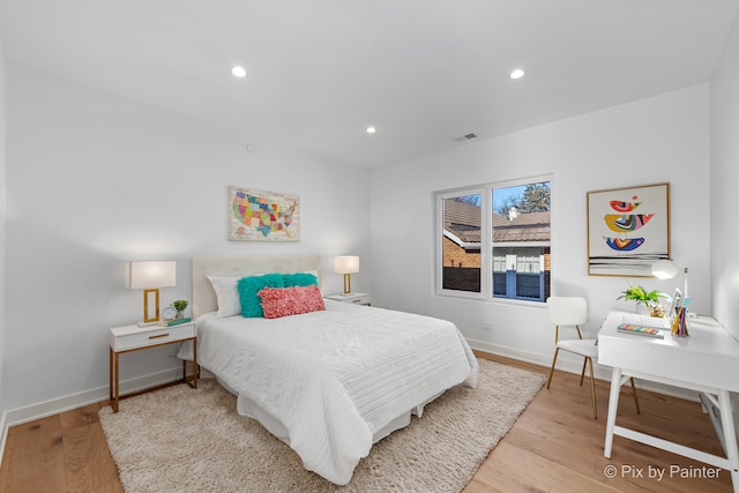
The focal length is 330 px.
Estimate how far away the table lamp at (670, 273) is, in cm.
242.6
